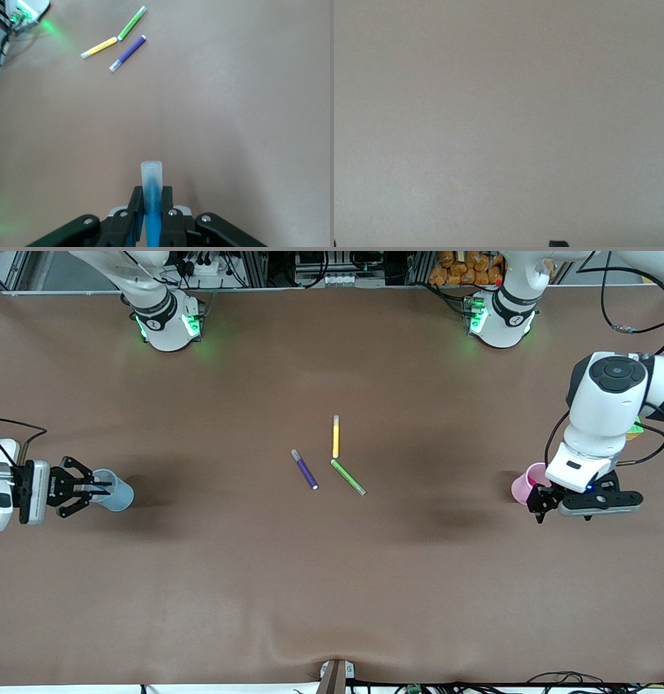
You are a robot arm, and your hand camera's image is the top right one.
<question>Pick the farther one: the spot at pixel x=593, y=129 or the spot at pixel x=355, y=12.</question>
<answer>spot at pixel x=355, y=12</answer>
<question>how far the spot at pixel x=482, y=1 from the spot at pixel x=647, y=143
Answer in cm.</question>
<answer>25.6</answer>
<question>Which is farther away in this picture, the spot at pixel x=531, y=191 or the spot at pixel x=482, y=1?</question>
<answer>spot at pixel x=482, y=1</answer>
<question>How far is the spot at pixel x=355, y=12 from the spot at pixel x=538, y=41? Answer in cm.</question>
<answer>24.6</answer>
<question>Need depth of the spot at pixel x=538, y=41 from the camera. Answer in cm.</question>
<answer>43.3</answer>
